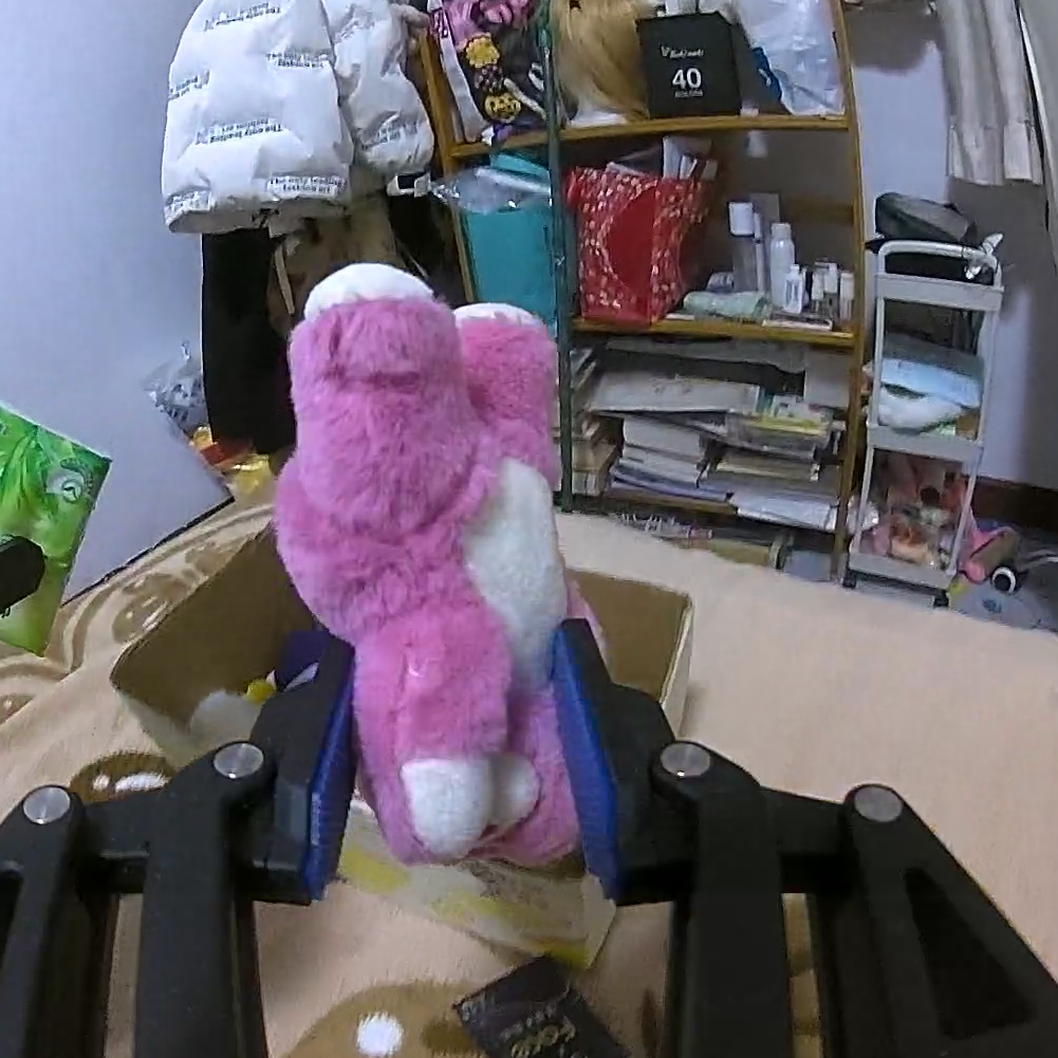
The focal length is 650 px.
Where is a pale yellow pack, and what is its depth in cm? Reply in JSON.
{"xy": [518, 916], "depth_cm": 20.4}
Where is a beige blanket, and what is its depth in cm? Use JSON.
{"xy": [941, 721], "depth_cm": 28.3}
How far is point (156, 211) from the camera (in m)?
1.192
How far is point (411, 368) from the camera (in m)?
0.089
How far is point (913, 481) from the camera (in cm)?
98.4
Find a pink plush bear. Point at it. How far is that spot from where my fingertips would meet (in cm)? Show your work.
Where the fingertips would meet: pixel (465, 650), depth: about 12.9 cm
Pink plush bear: pixel (428, 573), depth: about 9.4 cm
Ahead = object depth - fingertip depth = 9.4 - 12.9 = -3.5 cm
Right of the fingertips: about -0.6 cm
Down from the fingertips: about -2.2 cm
Straight-line distance = sqrt(ahead^2 + right^2 + down^2) = sqrt((-3.5)^2 + (-0.6)^2 + (-2.2)^2) = 4.2 cm
